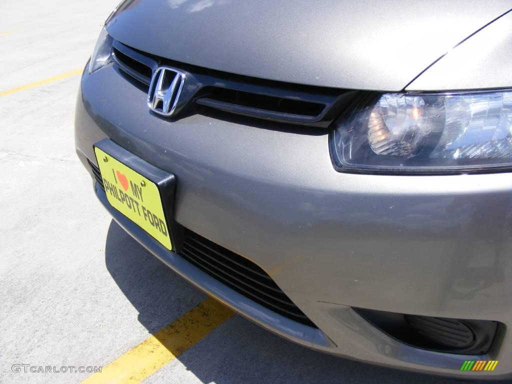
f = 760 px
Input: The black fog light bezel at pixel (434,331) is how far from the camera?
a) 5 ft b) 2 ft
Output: a)
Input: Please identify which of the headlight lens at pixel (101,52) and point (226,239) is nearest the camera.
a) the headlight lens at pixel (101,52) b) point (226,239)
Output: b)
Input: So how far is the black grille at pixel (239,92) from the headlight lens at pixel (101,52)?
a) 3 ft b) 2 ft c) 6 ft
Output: b)
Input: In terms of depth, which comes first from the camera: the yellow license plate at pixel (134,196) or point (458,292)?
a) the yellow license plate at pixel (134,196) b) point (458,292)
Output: b)
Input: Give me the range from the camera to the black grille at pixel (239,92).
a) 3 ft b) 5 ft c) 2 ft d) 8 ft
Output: b)
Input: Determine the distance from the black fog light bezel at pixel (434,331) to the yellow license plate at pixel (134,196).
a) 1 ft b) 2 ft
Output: b)
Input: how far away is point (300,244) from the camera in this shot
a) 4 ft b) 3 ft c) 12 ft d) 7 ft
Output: a)
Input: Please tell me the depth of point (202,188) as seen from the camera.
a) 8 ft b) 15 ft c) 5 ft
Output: c)
